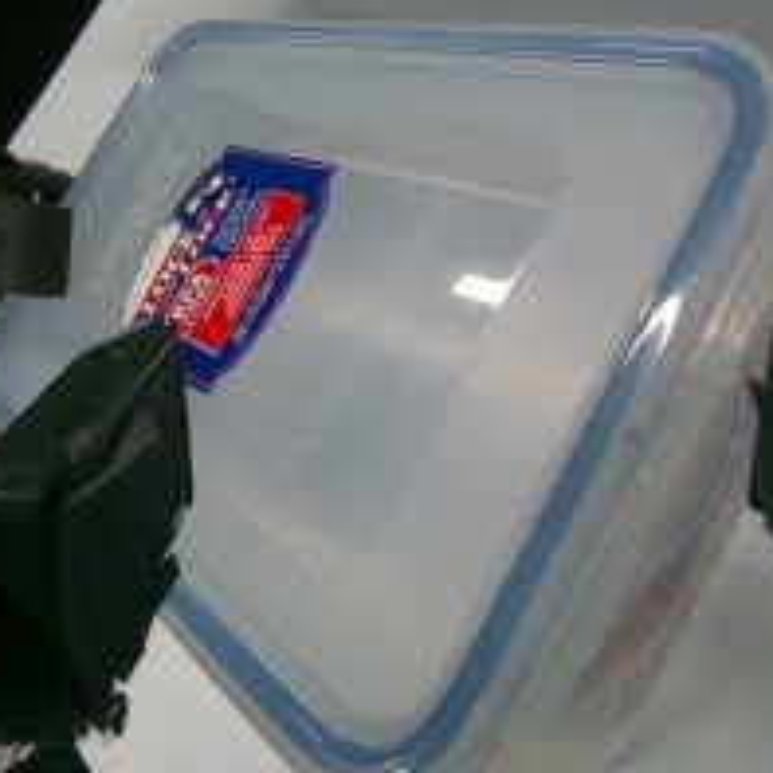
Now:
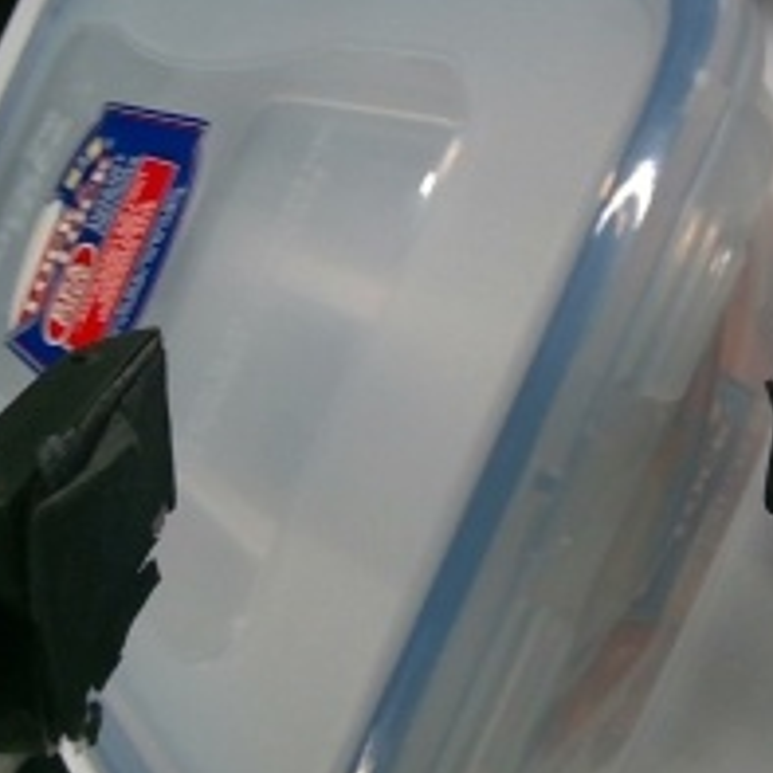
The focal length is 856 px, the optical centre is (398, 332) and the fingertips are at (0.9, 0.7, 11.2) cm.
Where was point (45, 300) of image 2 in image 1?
[164, 302]
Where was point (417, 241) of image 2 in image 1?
[519, 276]
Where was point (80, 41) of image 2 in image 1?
[193, 94]
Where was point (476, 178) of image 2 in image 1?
[577, 223]
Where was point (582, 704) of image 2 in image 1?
[618, 656]
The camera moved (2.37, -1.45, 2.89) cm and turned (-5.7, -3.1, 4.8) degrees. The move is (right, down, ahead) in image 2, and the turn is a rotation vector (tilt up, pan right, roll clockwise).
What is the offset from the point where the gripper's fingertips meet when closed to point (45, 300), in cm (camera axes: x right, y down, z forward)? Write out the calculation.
Match in image 1: (164, 302)
Lens distortion: small
Without the rotation = (164, 302) rotated by (5.7, 3.1, -4.8) degrees = (206, 235)
Parallax in x = 206 - 45 = 161 px
Pixels from centre = 206 - 398 = -192 px
Depth = (focal length * move right - pixels from centre * move ahead) / parallax = (856 * 2.37 - (-192) * 2.89) / 161 = (2028.72 - (-554.88)) / 161 = 2583.6 / 161 = 16.0 cm
Right of the camera = (x - centre x) * depth / focal length = (45 - 398) * 16.0 / 856 = -6.6 cm
Down from the camera = (y - centre y) * depth / focal length = (300 - 332) * 16.0 / 856 = -0.6 cm
From the fingertips = (right, down, depth) - fingertips = (-6.6, -0.6, 16.0) - (0.9, 0.7, 11.2) = (-7.5, -1.3, 4.8) cm
Between the fingers? no
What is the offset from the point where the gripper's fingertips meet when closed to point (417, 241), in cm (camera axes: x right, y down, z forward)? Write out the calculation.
Match in image 1: (519, 276)
Lens distortion: small
Without the rotation = (519, 276) rotated by (5.7, 3.1, -4.8) degrees = (560, 177)
Parallax in x = 560 - 417 = 143 px
Pixels from centre = 560 - 398 = 162 px
Depth = (focal length * move right - pixels from centre * move ahead) / parallax = (856 * 2.37 - 162 * 2.89) / 143 = (2028.72 - 468.18) / 143 = 1560.54 / 143 = 10.9 cm
Right of the camera = (x - centre x) * depth / focal length = (417 - 398) * 10.9 / 856 = 0.2 cm
Down from the camera = (y - centre y) * depth / focal length = (241 - 332) * 10.9 / 856 = -1.2 cm
From the fingertips = (right, down, depth) - fingertips = (0.2, -1.2, 10.9) - (0.9, 0.7, 11.2) = (-0.7, -1.9, -0.3) cm
Between the fingers? no
